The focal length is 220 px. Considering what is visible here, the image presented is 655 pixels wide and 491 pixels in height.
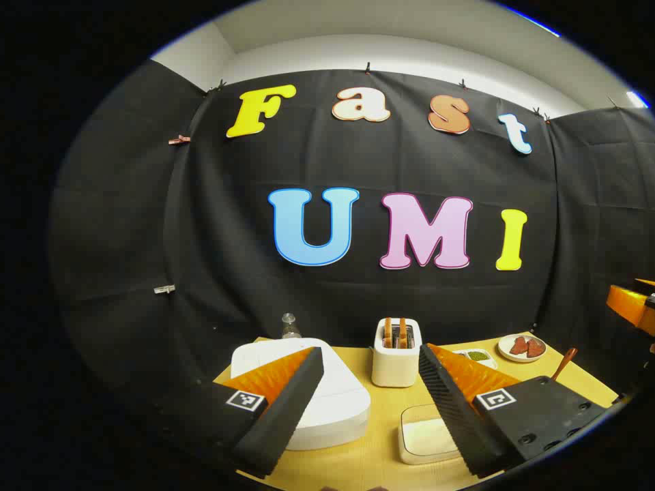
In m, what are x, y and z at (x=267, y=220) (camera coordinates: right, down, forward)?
(-0.227, -0.105, 0.797)

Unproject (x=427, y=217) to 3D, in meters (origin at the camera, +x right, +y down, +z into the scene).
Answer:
(0.354, -0.115, 0.716)

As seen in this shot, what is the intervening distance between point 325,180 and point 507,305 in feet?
3.19

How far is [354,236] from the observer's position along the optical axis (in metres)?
0.76

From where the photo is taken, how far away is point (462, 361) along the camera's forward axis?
9.0 centimetres

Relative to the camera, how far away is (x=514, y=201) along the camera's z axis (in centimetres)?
63.5

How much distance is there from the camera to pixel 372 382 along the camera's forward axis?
49.9cm

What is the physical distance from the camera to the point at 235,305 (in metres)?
0.81

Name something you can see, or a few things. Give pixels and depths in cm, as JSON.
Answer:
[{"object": "closed rice cooker", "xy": [339, 406], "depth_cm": 24.6}]

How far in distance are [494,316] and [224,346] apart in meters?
1.19

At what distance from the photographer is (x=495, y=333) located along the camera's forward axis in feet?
2.23

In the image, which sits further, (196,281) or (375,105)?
(196,281)

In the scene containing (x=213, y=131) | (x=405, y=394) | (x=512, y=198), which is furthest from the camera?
(x=213, y=131)

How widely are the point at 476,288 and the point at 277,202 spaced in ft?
2.80

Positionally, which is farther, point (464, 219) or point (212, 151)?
point (212, 151)

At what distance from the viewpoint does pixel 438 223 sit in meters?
0.70

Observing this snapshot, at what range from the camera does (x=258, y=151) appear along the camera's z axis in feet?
2.57

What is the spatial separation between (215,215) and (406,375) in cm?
88.6
